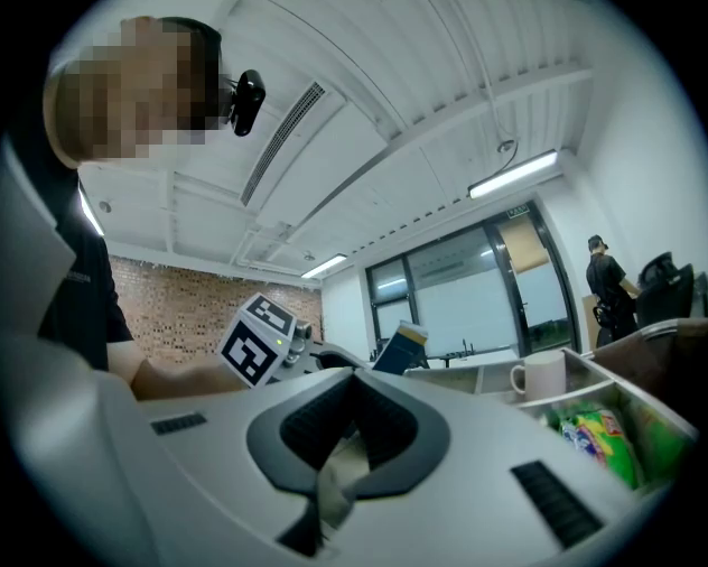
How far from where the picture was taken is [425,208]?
2582 mm

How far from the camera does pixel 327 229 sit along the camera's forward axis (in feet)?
9.23

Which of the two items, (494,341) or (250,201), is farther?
(494,341)

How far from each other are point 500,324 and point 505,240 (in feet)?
4.54

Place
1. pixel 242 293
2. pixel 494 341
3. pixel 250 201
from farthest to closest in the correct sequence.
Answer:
pixel 242 293 → pixel 494 341 → pixel 250 201

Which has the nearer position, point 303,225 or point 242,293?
point 303,225

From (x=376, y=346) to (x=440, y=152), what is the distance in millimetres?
3510

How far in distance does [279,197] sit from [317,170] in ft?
1.76

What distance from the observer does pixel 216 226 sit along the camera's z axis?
7.039 ft

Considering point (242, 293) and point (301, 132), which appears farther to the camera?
point (242, 293)

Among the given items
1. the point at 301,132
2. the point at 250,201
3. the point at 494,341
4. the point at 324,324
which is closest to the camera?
the point at 301,132

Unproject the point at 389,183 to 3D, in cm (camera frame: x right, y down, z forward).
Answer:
(46.2, -132.0, 200.7)

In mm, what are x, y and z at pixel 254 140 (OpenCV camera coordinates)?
(-937, -1343, 1173)

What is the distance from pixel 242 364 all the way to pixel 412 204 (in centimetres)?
286.2

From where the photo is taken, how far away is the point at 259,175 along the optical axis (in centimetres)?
139.6

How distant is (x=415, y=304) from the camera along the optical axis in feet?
10.30

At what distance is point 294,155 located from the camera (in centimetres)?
129.1

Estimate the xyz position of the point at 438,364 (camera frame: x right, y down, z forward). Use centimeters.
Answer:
(136.2, 131.6, 241.4)

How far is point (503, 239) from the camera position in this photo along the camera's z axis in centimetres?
221.9

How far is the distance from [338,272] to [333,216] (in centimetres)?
180.8

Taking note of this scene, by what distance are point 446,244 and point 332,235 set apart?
2.16 metres

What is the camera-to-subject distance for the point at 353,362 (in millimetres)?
221

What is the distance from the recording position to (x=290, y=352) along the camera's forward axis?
0.17m
